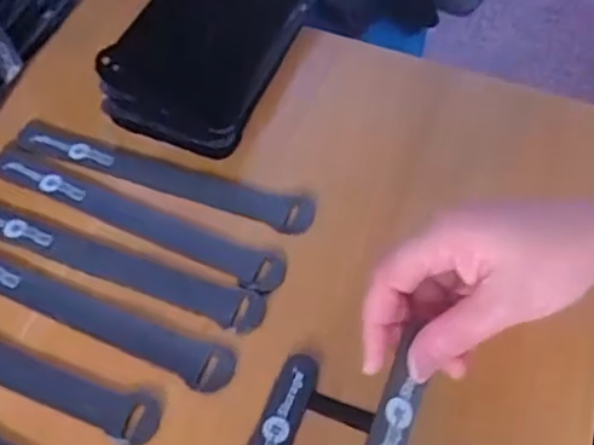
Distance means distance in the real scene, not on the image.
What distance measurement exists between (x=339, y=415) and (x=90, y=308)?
15.1cm

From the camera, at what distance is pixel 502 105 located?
1.709 ft

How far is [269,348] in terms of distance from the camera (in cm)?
36.8

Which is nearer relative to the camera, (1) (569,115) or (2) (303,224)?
(2) (303,224)

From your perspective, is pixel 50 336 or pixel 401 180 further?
pixel 401 180

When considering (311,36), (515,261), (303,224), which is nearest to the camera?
(515,261)

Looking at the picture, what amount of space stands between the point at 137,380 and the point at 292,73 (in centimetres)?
28.7

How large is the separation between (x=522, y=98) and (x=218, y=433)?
1.109 feet

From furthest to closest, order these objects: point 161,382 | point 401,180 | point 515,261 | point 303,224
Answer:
point 401,180 → point 303,224 → point 161,382 → point 515,261

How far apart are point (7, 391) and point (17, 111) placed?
35.2 centimetres

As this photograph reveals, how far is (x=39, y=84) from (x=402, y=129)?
0.341 m

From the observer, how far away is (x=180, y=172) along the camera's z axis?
0.437 meters

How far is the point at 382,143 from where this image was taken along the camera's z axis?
0.569m

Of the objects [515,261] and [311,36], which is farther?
[311,36]

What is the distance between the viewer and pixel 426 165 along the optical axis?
577 millimetres

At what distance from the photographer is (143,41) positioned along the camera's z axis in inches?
24.13

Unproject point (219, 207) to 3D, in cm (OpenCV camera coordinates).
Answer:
(-4.9, -1.0, 42.7)

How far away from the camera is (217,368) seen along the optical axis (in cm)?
36.0

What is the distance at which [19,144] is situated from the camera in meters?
0.464

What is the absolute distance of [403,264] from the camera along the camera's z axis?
30.5cm

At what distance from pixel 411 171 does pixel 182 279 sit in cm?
26.4

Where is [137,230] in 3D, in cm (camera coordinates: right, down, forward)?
(-9.8, 0.5, 41.4)

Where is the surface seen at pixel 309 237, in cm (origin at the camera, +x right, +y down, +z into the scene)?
(0.7, 0.9, 41.4)
